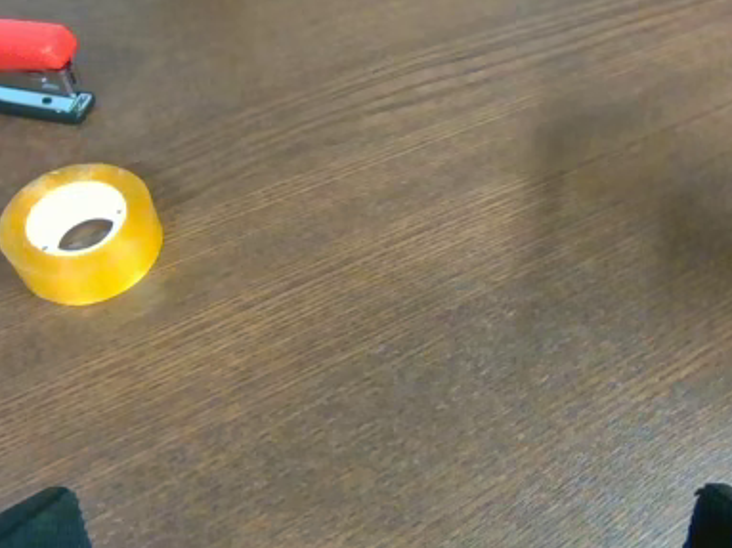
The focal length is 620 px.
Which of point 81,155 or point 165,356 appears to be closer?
point 165,356

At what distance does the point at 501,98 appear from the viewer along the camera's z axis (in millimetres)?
312

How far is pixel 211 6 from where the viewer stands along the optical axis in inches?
13.81

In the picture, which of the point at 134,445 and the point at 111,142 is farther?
the point at 111,142

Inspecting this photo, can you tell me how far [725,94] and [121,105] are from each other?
30.6cm

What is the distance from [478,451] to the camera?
0.21 meters

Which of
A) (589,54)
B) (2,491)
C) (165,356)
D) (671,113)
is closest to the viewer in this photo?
(2,491)

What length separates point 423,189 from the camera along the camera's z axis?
27.5 cm

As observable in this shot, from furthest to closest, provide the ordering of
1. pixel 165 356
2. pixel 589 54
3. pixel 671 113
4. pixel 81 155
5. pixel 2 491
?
pixel 589 54 → pixel 671 113 → pixel 81 155 → pixel 165 356 → pixel 2 491

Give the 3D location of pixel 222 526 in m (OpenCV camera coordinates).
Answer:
(-0.044, 0.078, 0.191)

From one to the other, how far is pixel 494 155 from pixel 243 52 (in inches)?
5.56

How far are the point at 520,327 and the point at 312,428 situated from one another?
0.09m

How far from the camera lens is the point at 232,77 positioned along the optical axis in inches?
12.41

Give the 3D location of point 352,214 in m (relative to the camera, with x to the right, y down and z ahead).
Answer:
(-0.005, -0.025, 0.266)

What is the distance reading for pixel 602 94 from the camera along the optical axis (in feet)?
1.04

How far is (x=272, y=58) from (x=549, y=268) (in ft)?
0.59

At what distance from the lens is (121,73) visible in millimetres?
315

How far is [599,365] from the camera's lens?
0.741 feet

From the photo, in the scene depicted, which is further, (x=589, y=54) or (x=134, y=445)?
(x=589, y=54)

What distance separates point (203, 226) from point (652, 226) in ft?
0.63

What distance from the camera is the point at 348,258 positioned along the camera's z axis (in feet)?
0.83

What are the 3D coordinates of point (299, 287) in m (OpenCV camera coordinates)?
(-0.026, 0.005, 0.243)

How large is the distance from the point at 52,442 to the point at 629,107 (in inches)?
11.59
